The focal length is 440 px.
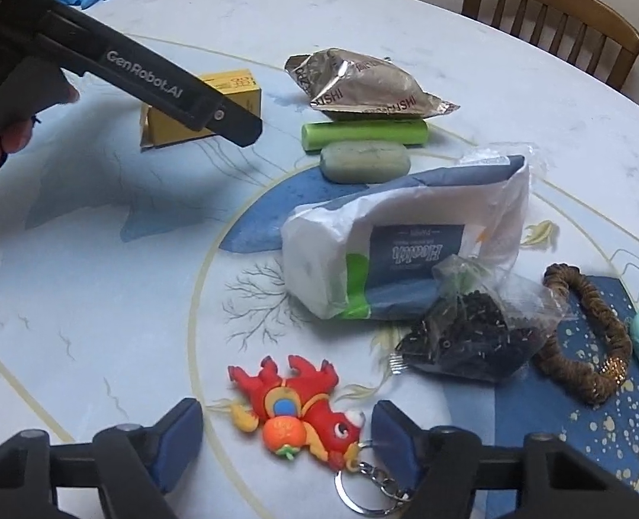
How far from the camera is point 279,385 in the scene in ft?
0.520

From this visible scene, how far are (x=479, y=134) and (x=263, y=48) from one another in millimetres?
203

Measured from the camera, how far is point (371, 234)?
16.1 cm

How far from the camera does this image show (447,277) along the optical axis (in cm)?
16.7

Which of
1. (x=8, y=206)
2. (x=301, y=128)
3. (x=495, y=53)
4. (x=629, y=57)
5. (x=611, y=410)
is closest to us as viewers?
(x=611, y=410)

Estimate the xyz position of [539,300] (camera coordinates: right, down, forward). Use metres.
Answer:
(0.087, 0.014, 0.159)

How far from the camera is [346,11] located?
0.452 m

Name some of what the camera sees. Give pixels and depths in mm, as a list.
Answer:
- red toy keychain (299, 418): 153 mm

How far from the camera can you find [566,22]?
2.835 feet

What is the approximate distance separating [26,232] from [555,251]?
30.9cm

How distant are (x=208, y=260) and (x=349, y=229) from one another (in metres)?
0.088

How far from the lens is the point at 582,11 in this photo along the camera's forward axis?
0.797m

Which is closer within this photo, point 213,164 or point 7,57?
point 7,57

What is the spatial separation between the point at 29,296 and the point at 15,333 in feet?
0.072

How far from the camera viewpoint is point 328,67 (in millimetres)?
265

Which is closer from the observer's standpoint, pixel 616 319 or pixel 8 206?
pixel 616 319

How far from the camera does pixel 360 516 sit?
140mm

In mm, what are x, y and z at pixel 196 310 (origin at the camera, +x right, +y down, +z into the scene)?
(-55, 22, 190)
